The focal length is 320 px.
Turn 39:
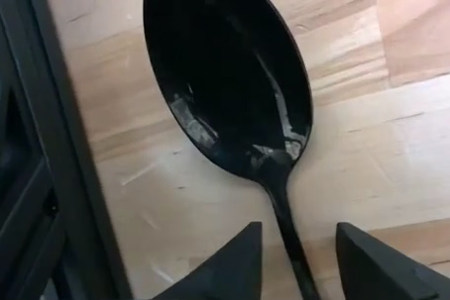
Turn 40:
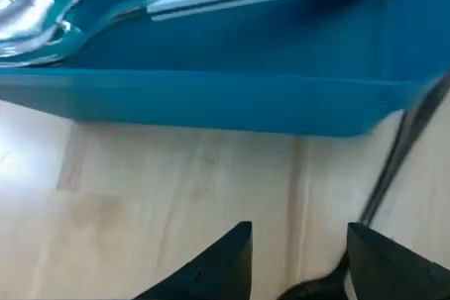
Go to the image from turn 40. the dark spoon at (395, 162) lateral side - Right
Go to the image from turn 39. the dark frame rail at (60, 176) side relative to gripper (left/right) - Left
